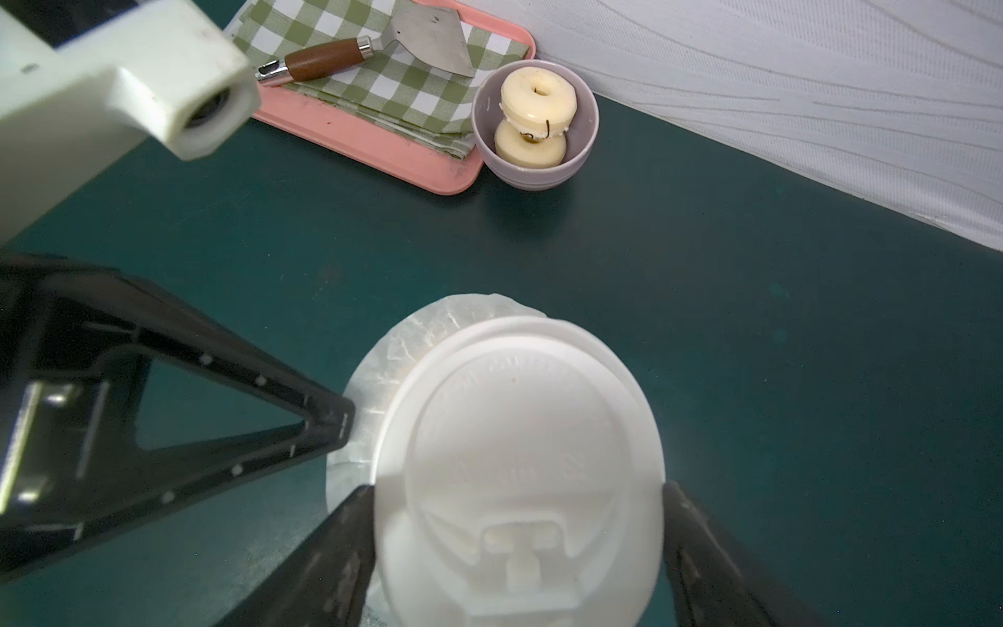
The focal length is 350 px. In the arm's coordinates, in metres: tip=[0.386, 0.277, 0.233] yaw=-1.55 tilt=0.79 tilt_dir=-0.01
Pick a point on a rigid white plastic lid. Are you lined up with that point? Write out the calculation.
Rigid white plastic lid: pixel (515, 434)
Spot straight below the gripper: (507, 509)
Error right in the picture ≈ 0.002 m
Error up in the picture ≈ 0.018 m
Picture right, in the arm's axes = (cos(yaw), sin(yaw)) = (cos(-1.55), sin(-1.55)) = (0.021, -1.000)
Picture up, in the arm's axes = (-sin(yaw), cos(yaw)) = (1.000, 0.021)
Move = error right × picture right + error up × picture up = 0.002 × (0.021, -1.000) + 0.018 × (1.000, 0.021) = (0.018, -0.002) m
Goal = tip + move = (0.386, 0.277) + (0.018, -0.002) = (0.404, 0.275) m
Distance to move = √(0.018² + (-0.002)²) = 0.018 m
Lined up (within 0.02 m)? 0.018 < 0.02, so yes
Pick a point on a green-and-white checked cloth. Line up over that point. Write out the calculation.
Green-and-white checked cloth: pixel (391, 86)
Spot straight below the gripper: (507, 509)
Error right in the picture ≈ -0.129 m
Error up in the picture ≈ 0.372 m
Picture right, in the arm's axes = (cos(yaw), sin(yaw)) = (cos(-1.55), sin(-1.55)) = (0.021, -1.000)
Picture up, in the arm's axes = (-sin(yaw), cos(yaw)) = (1.000, 0.021)
Move = error right × picture right + error up × picture up = -0.129 × (0.021, -1.000) + 0.372 × (1.000, 0.021) = (0.369, 0.137) m
Goal = tip + move = (0.386, 0.277) + (0.369, 0.137) = (0.755, 0.414) m
Distance to move = √(0.369² + 0.137²) = 0.394 m
Already lined up (within 0.02 m)? 0.394 ≥ 0.02, so no
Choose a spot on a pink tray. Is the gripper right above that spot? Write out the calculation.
Pink tray: pixel (380, 158)
Spot straight below the gripper: (507, 509)
Error right in the picture ≈ -0.133 m
Error up in the picture ≈ 0.283 m
Picture right, in the arm's axes = (cos(yaw), sin(yaw)) = (cos(-1.55), sin(-1.55)) = (0.021, -1.000)
Picture up, in the arm's axes = (-sin(yaw), cos(yaw)) = (1.000, 0.021)
Move = error right × picture right + error up × picture up = -0.133 × (0.021, -1.000) + 0.283 × (1.000, 0.021) = (0.280, 0.139) m
Goal = tip + move = (0.386, 0.277) + (0.280, 0.139) = (0.666, 0.416) m
Distance to move = √(0.280² + 0.139²) = 0.313 m
Lined up (within 0.02 m)? 0.313 ≥ 0.02, so no
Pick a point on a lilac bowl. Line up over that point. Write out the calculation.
Lilac bowl: pixel (543, 176)
Spot straight below the gripper: (507, 509)
Error right in the picture ≈ 0.036 m
Error up in the picture ≈ 0.229 m
Picture right, in the arm's axes = (cos(yaw), sin(yaw)) = (cos(-1.55), sin(-1.55)) = (0.021, -1.000)
Picture up, in the arm's axes = (-sin(yaw), cos(yaw)) = (1.000, 0.021)
Move = error right × picture right + error up × picture up = 0.036 × (0.021, -1.000) + 0.229 × (1.000, 0.021) = (0.230, -0.031) m
Goal = tip + move = (0.386, 0.277) + (0.230, -0.031) = (0.616, 0.246) m
Distance to move = √(0.230² + (-0.031)²) = 0.232 m
Already lined up (within 0.02 m)? 0.232 ≥ 0.02, so no
